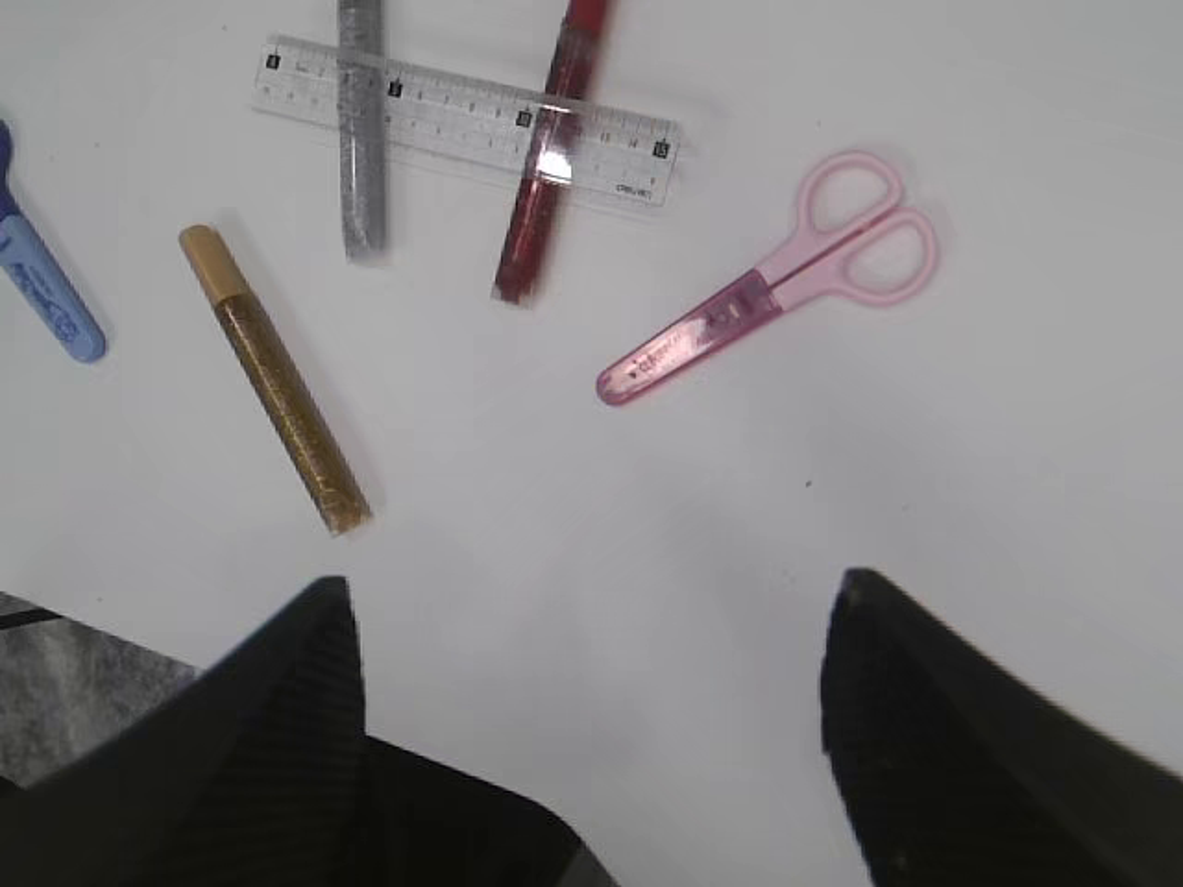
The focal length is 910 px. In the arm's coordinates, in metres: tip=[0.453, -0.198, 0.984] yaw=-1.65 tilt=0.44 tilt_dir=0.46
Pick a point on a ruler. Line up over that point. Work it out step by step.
Ruler: pixel (446, 115)
Going straight down, the gripper lands at: (710, 452)
Error right in the picture ≈ -0.094 m
Error up in the picture ≈ 0.119 m
Picture right, in the arm's axes = (cos(yaw), sin(yaw)) = (cos(-1.65), sin(-1.65)) = (-0.079, -0.997)
Picture up, in the arm's axes = (-sin(yaw), cos(yaw)) = (0.997, -0.079)
Move = error right * picture right + error up * picture up = -0.094 * (-0.079, -0.997) + 0.119 * (0.997, -0.079) = (0.126, 0.084) m
New position = tip + move = (0.453, -0.198) + (0.126, 0.084) = (0.579, -0.114) m
Distance to move = sqrt(0.126^2 + 0.084^2) = 0.151 m
Lined up already (within 0.02 m)? 0.151 >= 0.02, so no
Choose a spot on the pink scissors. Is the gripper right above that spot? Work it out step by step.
Pink scissors: pixel (806, 268)
Going straight down, the gripper lands at: (710, 452)
Error right in the picture ≈ 0.032 m
Error up in the picture ≈ 0.063 m
Picture right, in the arm's axes = (cos(yaw), sin(yaw)) = (cos(-1.65), sin(-1.65)) = (-0.079, -0.997)
Picture up, in the arm's axes = (-sin(yaw), cos(yaw)) = (0.997, -0.079)
Move = error right * picture right + error up * picture up = 0.032 * (-0.079, -0.997) + 0.063 * (0.997, -0.079) = (0.060, -0.037) m
New position = tip + move = (0.453, -0.198) + (0.060, -0.037) = (0.513, -0.235) m
Distance to move = sqrt(0.060^2 + (-0.037)^2) = 0.070 m
Lined up (within 0.02 m)? 0.070 >= 0.02, so no
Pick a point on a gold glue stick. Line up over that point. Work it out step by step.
Gold glue stick: pixel (272, 374)
Going straight down, the gripper lands at: (710, 452)
Error right in the picture ≈ -0.162 m
Error up in the picture ≈ 0.026 m
Picture right, in the arm's axes = (cos(yaw), sin(yaw)) = (cos(-1.65), sin(-1.65)) = (-0.079, -0.997)
Picture up, in the arm's axes = (-sin(yaw), cos(yaw)) = (0.997, -0.079)
Move = error right * picture right + error up * picture up = -0.162 * (-0.079, -0.997) + 0.026 * (0.997, -0.079) = (0.039, 0.159) m
New position = tip + move = (0.453, -0.198) + (0.039, 0.159) = (0.492, -0.039) m
Distance to move = sqrt(0.039^2 + 0.159^2) = 0.164 m
Lined up already (within 0.02 m)? 0.164 >= 0.02, so no
